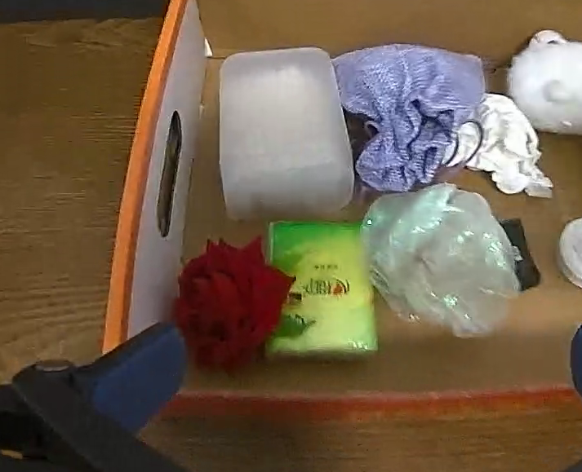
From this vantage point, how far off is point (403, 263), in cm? 25.7 centimeters
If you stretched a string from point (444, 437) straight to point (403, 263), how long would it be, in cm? 8.3 centimeters
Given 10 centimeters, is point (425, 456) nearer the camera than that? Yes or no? No
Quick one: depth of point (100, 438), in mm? 79 millimeters
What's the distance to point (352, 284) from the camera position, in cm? 27.4 centimeters
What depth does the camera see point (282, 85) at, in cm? 30.3 centimeters
